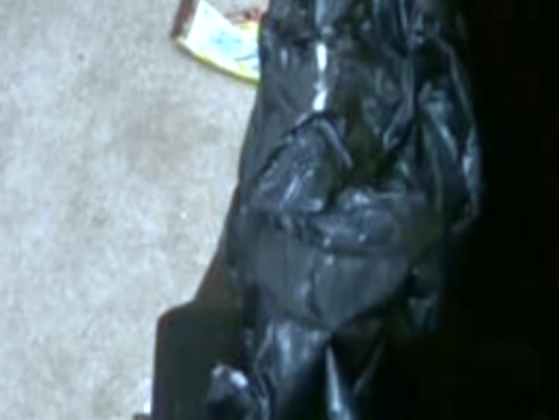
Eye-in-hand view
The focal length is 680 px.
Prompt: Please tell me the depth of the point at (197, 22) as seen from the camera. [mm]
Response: The camera is 667 mm from the point at (197, 22).

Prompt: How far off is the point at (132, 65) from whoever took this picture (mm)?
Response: 680 mm.

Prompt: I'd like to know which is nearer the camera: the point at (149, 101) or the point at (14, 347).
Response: the point at (14, 347)

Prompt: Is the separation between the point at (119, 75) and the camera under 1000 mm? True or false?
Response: true

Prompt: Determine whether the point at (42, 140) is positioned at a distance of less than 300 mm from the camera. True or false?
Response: false

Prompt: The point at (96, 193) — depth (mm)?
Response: Close to 602 mm.

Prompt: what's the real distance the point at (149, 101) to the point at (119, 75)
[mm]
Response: About 44 mm.

